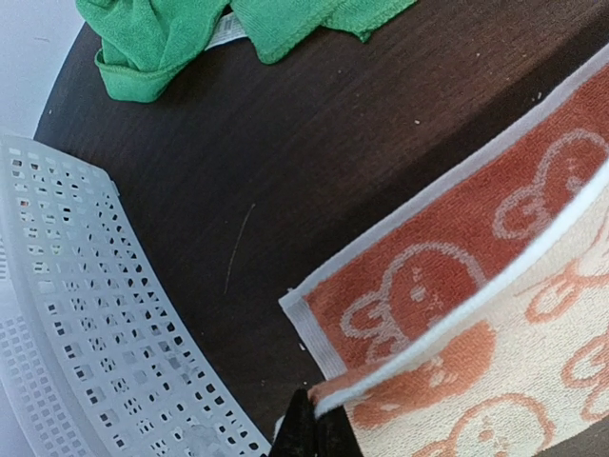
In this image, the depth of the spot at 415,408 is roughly 11.2 cm.
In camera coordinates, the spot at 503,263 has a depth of 11.1 cm.
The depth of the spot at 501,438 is 9.8 cm.
